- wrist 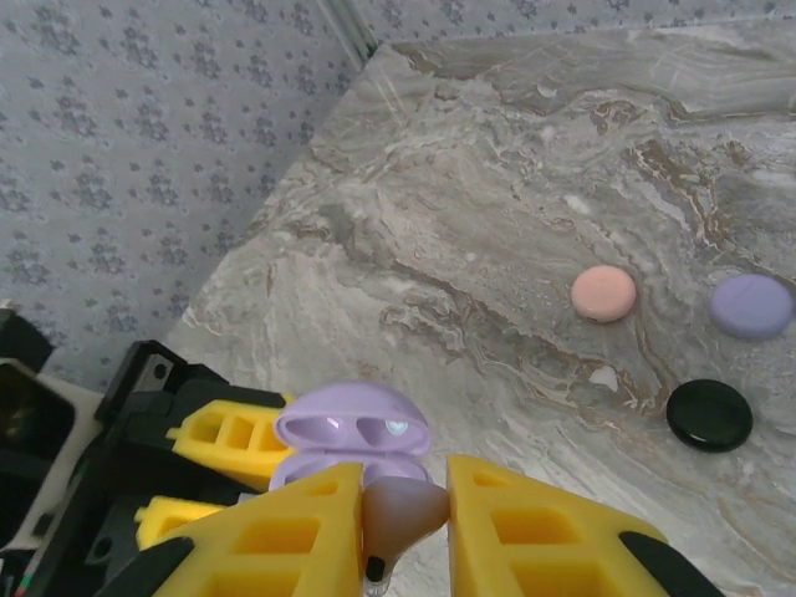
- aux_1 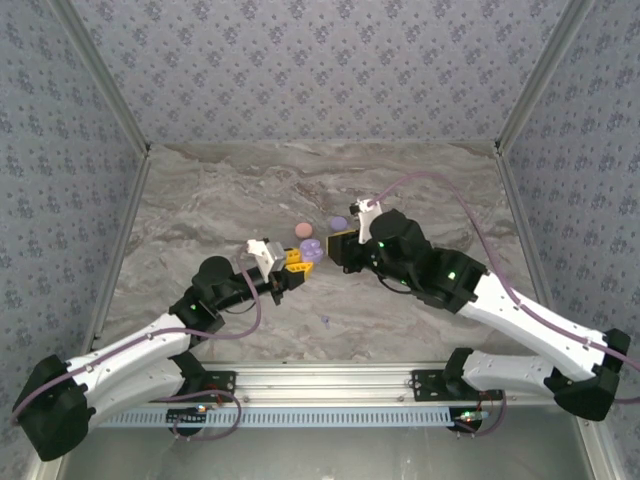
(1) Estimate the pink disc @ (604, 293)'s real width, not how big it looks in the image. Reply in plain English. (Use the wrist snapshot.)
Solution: A grasp on the pink disc @ (604, 293) requires a jaw opening of about 4.9 centimeters.
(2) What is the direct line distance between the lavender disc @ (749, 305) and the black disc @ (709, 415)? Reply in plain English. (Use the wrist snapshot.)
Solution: The distance of the lavender disc @ (749, 305) from the black disc @ (709, 415) is about 8.7 centimeters.
